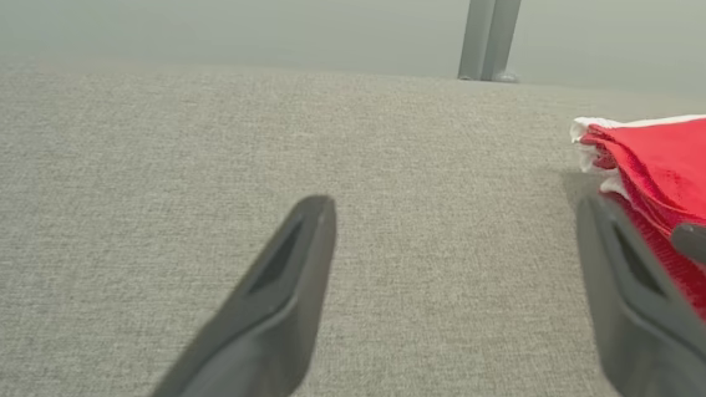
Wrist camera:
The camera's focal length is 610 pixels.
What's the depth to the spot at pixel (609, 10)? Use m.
0.74 meters
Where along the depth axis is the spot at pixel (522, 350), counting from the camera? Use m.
0.23 meters
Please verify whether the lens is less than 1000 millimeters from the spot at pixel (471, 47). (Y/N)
Y
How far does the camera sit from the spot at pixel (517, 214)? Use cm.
30 centimeters
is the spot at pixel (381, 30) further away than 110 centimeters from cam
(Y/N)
N
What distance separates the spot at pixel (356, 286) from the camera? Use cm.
26 centimeters
